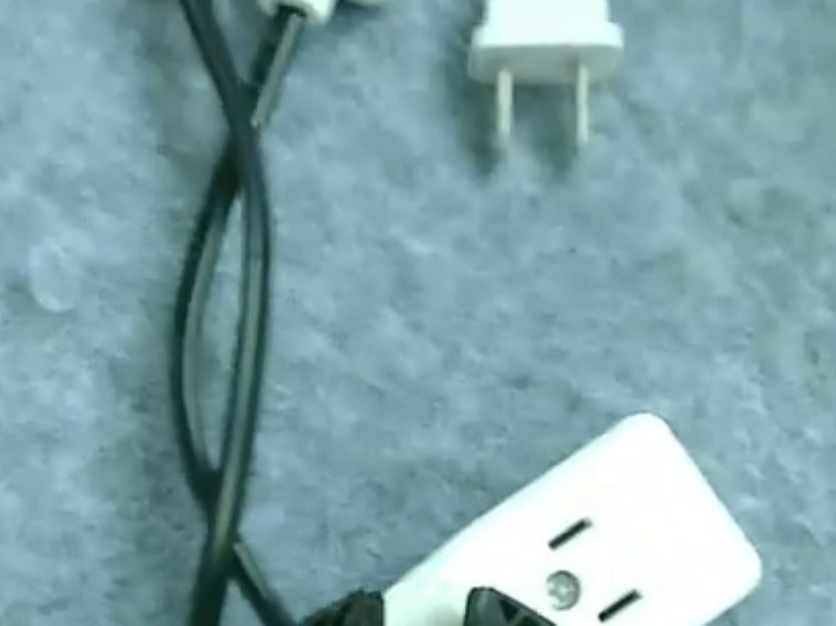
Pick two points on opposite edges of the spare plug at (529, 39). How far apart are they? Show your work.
Real size ~ 2.4 cm
Edge pixels: (471, 35), (623, 47)
Size in pixels = sqrt((623 - 471)**2 + (47 - 35)**2) = 152 px
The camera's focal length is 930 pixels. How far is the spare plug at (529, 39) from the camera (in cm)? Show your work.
Distance from the camera = focal length * real size / size in pixels = 930 * 2.4 / 152 = 14.7 cm
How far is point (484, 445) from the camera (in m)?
0.147
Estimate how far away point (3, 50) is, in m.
0.157
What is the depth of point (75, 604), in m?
0.144
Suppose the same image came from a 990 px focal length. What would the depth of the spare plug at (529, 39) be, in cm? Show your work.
Distance from the camera = focal length * real size / size in pixels = 990 * 2.4 / 152 = 15.6 cm
